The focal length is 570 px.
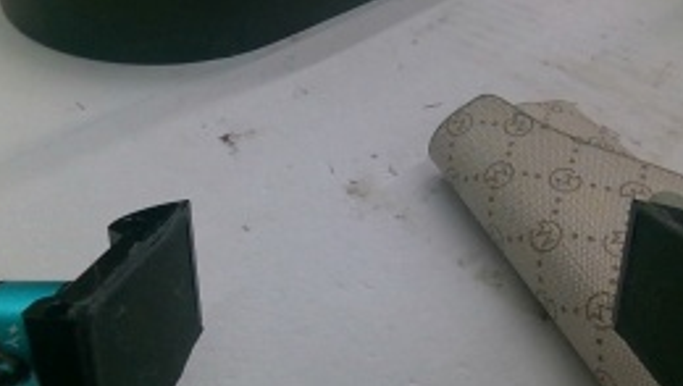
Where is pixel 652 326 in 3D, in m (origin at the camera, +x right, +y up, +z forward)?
(0.050, -0.021, 0.088)

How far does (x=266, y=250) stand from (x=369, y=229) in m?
0.03

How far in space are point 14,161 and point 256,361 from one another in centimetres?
11.2

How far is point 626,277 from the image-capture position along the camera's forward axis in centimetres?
9.7

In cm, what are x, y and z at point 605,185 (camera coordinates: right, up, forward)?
(7.1, 0.2, 15.2)

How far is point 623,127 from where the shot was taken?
22.6 cm

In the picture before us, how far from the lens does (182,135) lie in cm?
20.5

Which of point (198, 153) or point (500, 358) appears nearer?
point (500, 358)

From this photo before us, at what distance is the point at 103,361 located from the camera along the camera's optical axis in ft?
0.22

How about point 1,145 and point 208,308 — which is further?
point 1,145

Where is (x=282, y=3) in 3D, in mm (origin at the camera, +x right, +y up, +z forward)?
(-25, 80, 248)

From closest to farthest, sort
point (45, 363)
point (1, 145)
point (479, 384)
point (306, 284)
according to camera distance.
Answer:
point (45, 363), point (479, 384), point (306, 284), point (1, 145)

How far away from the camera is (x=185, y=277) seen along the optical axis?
9.5cm

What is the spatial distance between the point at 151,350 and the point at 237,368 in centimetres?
6.1

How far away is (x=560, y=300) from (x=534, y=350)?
0.054ft

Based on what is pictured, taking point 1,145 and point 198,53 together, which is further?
point 198,53

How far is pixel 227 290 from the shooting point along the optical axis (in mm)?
157

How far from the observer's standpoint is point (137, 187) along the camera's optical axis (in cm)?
18.4

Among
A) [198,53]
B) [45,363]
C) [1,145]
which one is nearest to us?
[45,363]

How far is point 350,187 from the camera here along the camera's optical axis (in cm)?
19.0

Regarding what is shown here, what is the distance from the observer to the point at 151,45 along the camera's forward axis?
0.23 metres

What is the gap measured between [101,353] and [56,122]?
162 millimetres

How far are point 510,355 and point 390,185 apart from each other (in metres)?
0.07
